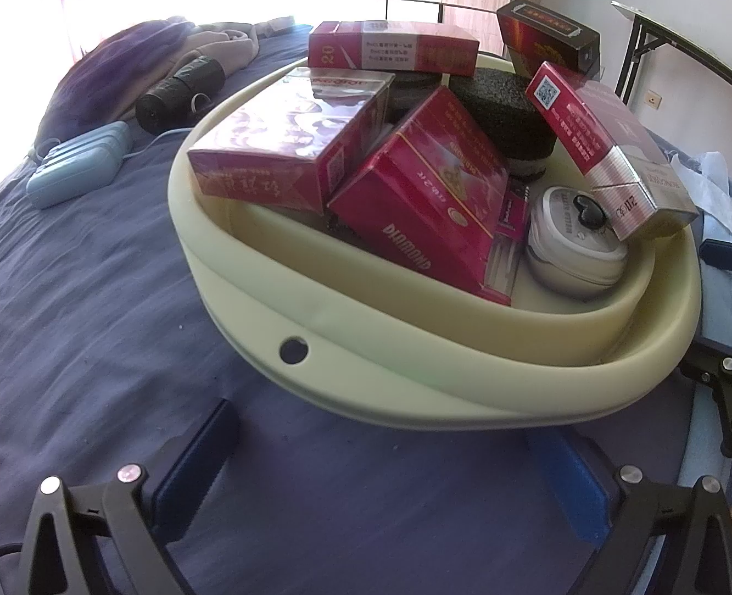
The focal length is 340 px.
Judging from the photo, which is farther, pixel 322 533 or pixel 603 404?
pixel 322 533

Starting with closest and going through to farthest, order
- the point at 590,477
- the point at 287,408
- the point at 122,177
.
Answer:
the point at 590,477, the point at 287,408, the point at 122,177

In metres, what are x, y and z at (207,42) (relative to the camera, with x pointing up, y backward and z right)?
(0.286, -0.266, -0.180)

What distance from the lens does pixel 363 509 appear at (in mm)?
86

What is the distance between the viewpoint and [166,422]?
0.323ft

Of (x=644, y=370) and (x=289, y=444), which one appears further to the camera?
(x=289, y=444)

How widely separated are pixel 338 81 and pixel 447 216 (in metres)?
0.068

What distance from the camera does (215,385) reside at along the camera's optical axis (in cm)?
10.9

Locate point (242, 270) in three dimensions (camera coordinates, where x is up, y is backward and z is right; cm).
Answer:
(0.7, -7.7, -2.9)

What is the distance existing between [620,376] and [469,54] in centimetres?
13.3

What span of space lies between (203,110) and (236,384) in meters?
0.237

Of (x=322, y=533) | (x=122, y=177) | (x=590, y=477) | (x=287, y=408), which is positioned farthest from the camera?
(x=122, y=177)

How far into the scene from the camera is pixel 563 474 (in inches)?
2.80

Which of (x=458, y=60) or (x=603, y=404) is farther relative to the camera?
(x=458, y=60)

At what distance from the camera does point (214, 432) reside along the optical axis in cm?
8.5

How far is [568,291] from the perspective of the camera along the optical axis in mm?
102

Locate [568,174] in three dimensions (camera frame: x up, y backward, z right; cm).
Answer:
(6.3, -14.0, 10.1)

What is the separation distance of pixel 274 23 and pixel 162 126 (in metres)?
0.320

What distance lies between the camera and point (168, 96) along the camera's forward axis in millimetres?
194

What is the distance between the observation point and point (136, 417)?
0.098 m

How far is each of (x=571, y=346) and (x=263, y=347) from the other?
0.260 feet

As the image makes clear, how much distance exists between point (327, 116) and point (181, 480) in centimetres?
10.7

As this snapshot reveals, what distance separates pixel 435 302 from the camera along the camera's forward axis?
84 mm
